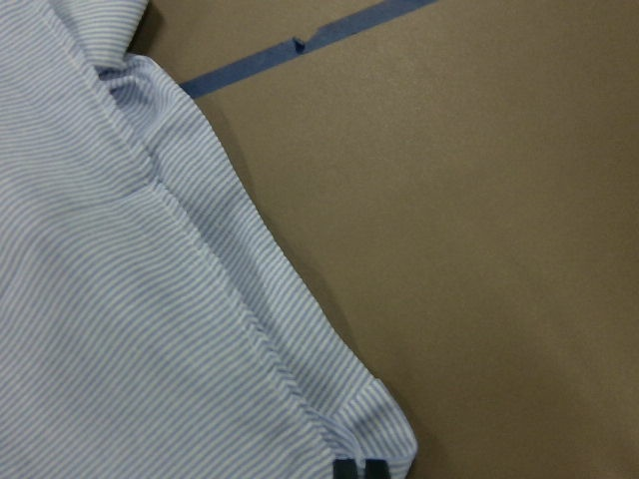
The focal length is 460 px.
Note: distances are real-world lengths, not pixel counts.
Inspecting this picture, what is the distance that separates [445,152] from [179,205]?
10.7 cm

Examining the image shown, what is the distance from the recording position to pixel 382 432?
161 millimetres

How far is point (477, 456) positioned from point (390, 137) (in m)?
0.122

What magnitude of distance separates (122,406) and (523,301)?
149 mm

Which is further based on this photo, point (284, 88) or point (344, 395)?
point (284, 88)

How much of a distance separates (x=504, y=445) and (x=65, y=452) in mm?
155

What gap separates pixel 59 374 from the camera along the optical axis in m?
0.170

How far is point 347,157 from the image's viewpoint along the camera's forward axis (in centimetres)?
18.9

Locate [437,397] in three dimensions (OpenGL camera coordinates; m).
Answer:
(0.041, -0.056, -0.163)

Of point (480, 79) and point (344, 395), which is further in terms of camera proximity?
point (480, 79)

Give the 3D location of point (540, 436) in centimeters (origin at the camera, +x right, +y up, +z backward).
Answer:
(7.5, -6.7, -15.6)

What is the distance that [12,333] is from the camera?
6.95 inches

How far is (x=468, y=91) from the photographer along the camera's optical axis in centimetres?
18.9

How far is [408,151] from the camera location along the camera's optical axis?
0.186 meters

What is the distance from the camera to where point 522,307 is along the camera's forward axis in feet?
0.546

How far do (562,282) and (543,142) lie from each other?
2.18 inches

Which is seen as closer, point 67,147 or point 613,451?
point 613,451

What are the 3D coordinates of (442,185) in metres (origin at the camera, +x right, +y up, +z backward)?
(0.048, 0.021, -0.181)

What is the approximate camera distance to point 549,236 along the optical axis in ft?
0.562

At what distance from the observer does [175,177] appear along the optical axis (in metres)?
0.186
